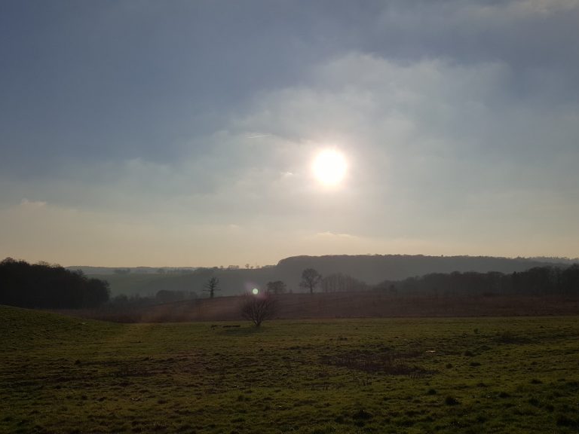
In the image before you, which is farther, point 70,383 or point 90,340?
point 90,340

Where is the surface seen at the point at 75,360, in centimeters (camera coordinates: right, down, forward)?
(-1569, 1061, 3120)

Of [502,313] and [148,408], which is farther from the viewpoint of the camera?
[502,313]

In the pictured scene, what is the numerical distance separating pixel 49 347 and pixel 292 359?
919 inches

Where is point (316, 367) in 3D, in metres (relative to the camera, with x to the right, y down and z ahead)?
(1.78, 9.94, 27.54)

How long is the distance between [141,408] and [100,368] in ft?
36.9

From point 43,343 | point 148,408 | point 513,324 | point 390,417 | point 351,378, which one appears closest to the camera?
point 390,417

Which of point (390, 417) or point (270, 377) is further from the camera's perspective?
point (270, 377)

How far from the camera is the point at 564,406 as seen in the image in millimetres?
14819

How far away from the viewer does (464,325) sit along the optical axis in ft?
161

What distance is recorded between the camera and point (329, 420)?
15.8 meters

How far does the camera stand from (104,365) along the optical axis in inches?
1159

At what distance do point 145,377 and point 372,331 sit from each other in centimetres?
2842

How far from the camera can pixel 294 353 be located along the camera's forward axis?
33.0m

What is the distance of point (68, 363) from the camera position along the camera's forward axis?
30091mm

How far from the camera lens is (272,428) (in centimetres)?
1548

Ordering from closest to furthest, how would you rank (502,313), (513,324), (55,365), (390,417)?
(390,417)
(55,365)
(513,324)
(502,313)

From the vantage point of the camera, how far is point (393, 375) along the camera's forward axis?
24.1m

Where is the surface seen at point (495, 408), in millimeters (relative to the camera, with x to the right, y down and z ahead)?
(7662, 7143, 15364)

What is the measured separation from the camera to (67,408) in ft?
63.7

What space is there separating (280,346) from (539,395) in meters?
23.9

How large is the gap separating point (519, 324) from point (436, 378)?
31.2m

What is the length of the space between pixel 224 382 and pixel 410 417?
11.9 metres
